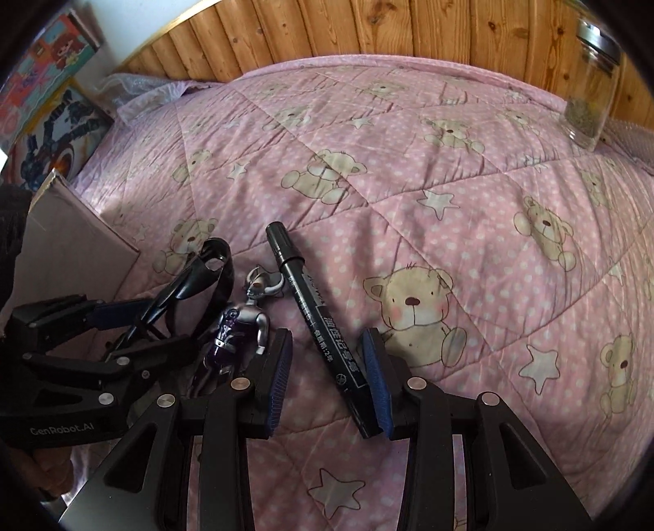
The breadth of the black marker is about 0.5 inches.
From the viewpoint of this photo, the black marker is 4.8 inches away.
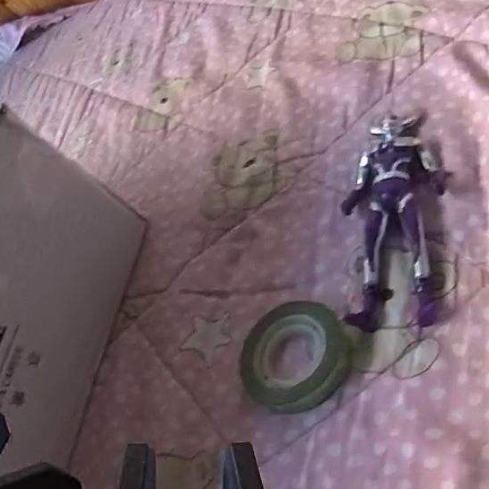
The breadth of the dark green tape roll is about 2.0 inches.
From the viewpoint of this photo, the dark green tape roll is 9.0 inches away.
